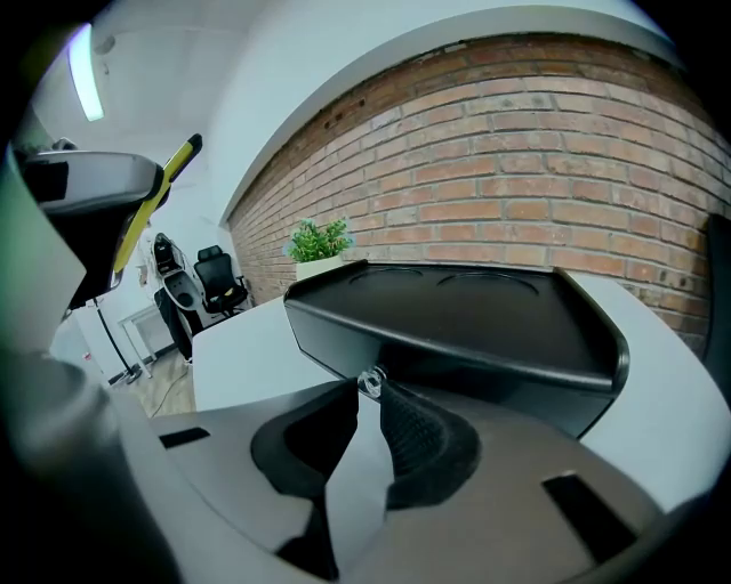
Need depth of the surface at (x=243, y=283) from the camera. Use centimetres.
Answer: about 229.9 centimetres
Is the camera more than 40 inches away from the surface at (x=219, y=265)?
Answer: yes
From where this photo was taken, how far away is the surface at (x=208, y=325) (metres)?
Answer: about 2.235 metres
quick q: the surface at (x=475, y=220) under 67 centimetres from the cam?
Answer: yes
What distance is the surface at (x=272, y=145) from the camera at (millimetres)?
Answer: about 690 millimetres
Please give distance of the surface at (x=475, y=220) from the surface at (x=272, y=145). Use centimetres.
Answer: about 103.6 centimetres
